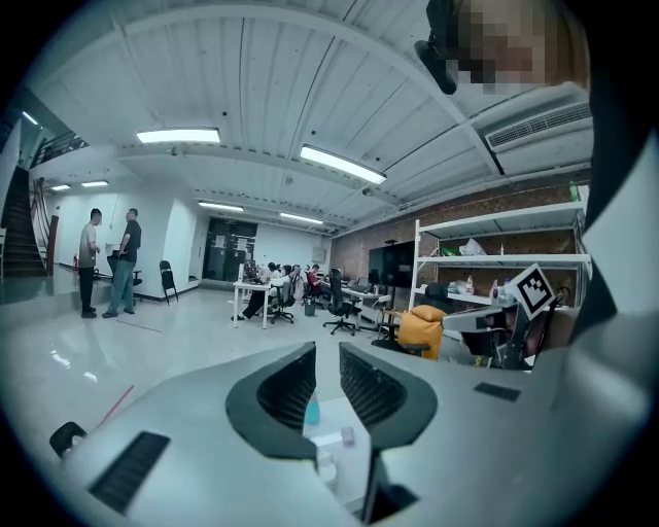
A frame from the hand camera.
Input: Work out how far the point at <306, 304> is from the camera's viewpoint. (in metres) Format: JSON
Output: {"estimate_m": 3.71}
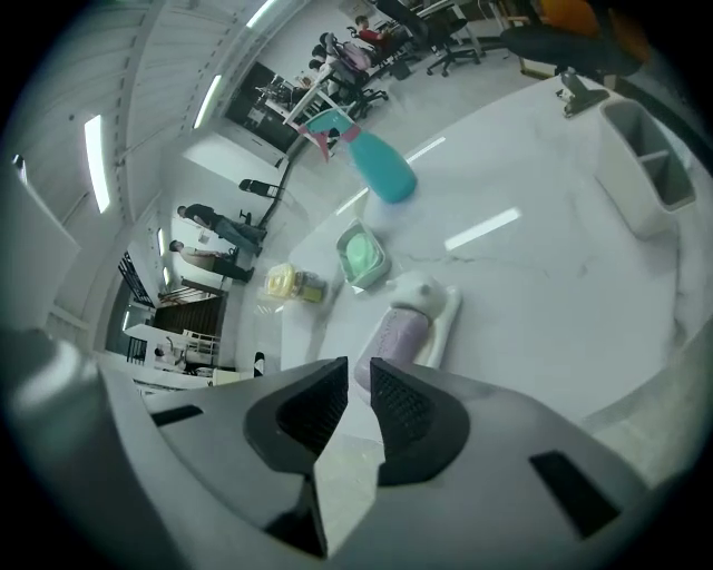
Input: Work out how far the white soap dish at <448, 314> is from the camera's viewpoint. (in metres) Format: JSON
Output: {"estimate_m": 0.17}
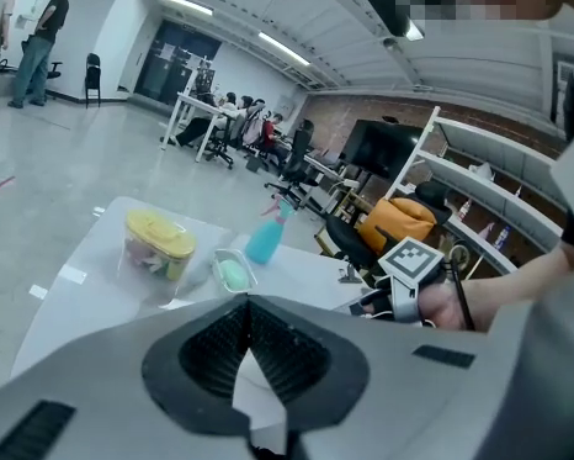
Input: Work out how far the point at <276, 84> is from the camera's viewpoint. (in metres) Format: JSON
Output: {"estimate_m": 4.03}
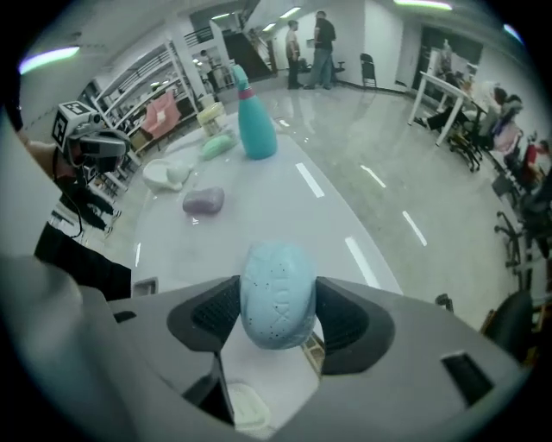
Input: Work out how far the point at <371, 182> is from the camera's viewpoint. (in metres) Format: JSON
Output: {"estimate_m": 0.73}
